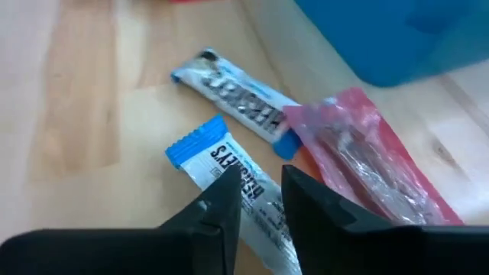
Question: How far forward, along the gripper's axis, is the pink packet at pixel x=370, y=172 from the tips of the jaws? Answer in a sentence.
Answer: In the gripper's forward direction, the gap from the tips to the pink packet at pixel x=370, y=172 measures 1.2 cm.

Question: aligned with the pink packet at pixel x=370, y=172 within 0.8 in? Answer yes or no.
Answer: No.

